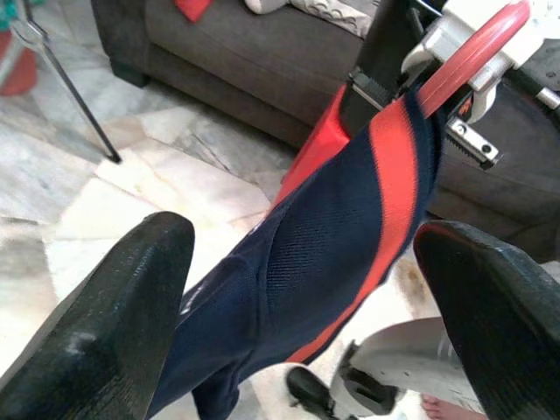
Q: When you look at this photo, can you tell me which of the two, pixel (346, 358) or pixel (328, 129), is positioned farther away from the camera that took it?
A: pixel (328, 129)
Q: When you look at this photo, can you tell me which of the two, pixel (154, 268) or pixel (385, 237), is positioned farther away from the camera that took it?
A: pixel (385, 237)
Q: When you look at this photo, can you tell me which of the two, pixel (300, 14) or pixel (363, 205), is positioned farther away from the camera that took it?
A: pixel (300, 14)
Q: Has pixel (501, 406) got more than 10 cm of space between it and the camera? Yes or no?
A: no
